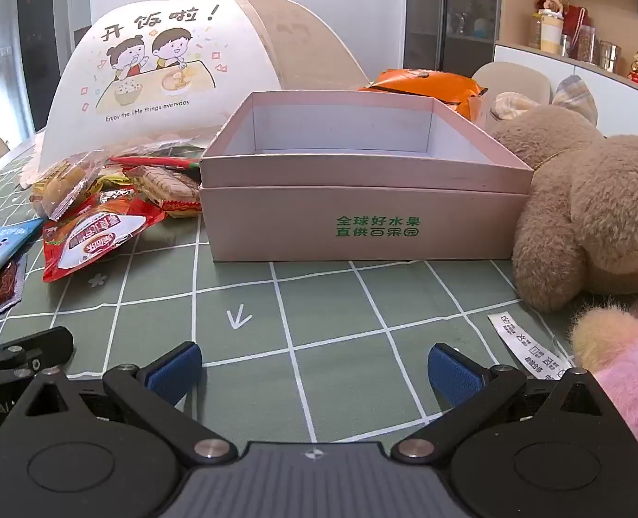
the point at (324, 14) depth: 63.0 in
the point at (388, 112) camera distance: 13.1 in
extra depth of the point at (502, 68) over the point at (494, 350): 32.3 in
range the point at (585, 331) to the point at (324, 14): 80.9 in
the point at (383, 199) vs the point at (585, 331) nearer: The point at (585, 331)
the point at (197, 216) z distance from camera: 9.9 in
Euclidean the point at (388, 112)–the point at (197, 216): 8.7 in
distance the point at (494, 350) to the point at (502, 68): 48.7 in
